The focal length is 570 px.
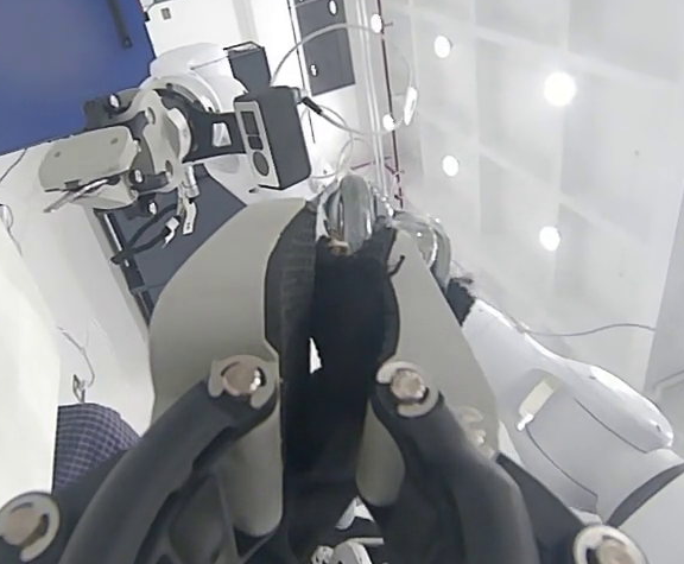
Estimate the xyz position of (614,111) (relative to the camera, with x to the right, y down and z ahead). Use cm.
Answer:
(185.9, -116.7, 393.2)

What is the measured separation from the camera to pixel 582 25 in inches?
153.37

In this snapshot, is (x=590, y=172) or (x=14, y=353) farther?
(x=590, y=172)

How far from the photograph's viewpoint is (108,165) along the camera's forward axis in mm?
313

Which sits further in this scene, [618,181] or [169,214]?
[618,181]

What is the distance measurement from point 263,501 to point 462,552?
35mm

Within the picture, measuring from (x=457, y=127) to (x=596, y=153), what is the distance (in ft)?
5.823

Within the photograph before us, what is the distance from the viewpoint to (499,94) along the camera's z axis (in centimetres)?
494.0

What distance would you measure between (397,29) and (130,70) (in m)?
5.461

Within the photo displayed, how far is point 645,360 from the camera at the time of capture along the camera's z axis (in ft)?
14.359

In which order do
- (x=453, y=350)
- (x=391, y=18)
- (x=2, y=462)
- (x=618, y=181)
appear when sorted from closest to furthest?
(x=453, y=350) < (x=2, y=462) < (x=618, y=181) < (x=391, y=18)

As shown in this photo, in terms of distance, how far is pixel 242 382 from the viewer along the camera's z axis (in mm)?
81

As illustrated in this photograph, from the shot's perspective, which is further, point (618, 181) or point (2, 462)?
point (618, 181)

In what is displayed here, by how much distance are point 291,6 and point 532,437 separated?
601.9 centimetres

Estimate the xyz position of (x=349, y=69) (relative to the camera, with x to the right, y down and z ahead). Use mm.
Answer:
(90, -2374, 6251)

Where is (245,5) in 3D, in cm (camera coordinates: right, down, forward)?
(-98.5, -283.9, 559.4)

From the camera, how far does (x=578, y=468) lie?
0.576 m

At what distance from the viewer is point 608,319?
15.442ft

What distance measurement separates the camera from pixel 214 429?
7.8cm

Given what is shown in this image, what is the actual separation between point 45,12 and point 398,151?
228.24 inches

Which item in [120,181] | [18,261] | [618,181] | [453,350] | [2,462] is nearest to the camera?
[453,350]

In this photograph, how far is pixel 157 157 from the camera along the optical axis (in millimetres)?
381
